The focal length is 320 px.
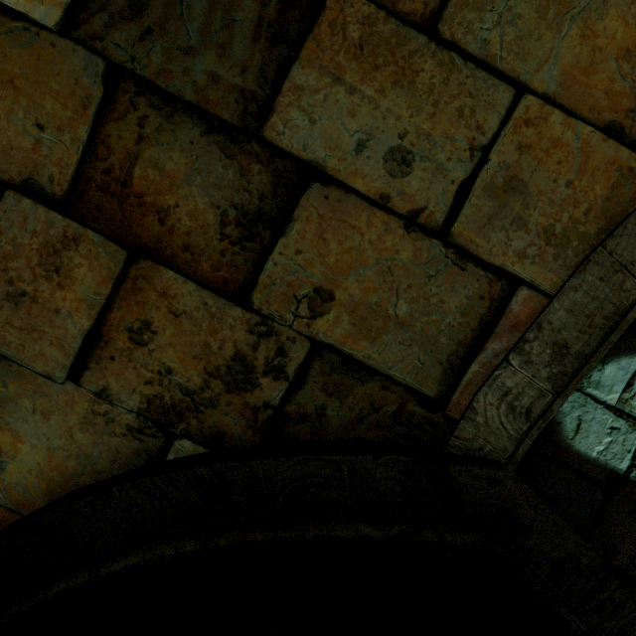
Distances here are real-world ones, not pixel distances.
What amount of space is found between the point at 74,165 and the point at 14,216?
0.34 m

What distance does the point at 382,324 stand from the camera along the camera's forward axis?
1.42 m

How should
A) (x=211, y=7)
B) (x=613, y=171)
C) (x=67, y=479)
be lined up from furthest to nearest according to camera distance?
(x=67, y=479) → (x=613, y=171) → (x=211, y=7)

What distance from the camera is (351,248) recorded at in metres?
1.39

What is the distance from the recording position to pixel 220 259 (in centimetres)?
139

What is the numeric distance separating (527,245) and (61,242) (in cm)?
203

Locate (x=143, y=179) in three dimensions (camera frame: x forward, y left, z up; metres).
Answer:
(1.35, 0.74, 0.59)

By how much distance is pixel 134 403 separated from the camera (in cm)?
144

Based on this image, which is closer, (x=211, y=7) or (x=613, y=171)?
(x=211, y=7)

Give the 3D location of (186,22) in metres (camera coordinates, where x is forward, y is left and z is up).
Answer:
(1.29, 0.54, 1.20)

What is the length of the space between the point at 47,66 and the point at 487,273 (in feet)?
6.70

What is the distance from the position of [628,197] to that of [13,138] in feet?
8.64

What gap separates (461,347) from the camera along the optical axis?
1.44 m

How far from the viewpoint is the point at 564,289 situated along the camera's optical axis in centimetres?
140

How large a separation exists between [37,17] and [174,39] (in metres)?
0.55

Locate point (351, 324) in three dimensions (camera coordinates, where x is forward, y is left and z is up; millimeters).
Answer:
(1423, -149, -29)

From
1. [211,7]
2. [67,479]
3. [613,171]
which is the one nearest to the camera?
[211,7]

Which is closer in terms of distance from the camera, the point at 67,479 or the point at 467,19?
the point at 467,19

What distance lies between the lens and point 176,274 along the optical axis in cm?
139

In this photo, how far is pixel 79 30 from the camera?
1.29m

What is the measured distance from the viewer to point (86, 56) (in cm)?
130

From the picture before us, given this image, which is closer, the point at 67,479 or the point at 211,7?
the point at 211,7

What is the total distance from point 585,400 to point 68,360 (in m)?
2.43
